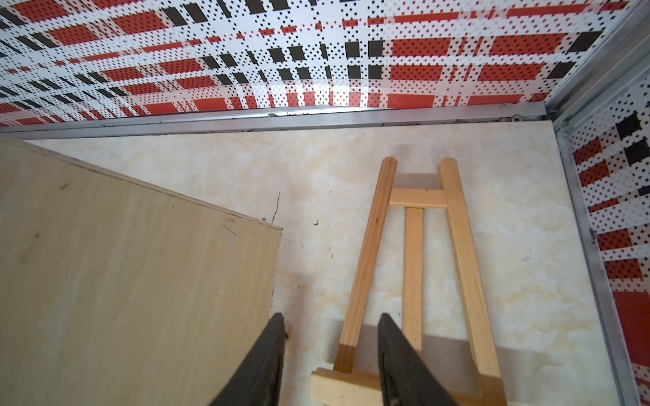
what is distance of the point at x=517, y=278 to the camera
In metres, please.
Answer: 0.246 metres
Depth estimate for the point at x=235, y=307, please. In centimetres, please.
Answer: 20.1 centimetres
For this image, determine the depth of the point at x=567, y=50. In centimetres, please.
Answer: 25.9 centimetres
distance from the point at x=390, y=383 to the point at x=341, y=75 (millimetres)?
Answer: 360 millimetres
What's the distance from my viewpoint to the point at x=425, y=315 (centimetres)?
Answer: 25.2 centimetres
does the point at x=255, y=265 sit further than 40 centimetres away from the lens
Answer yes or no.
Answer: No
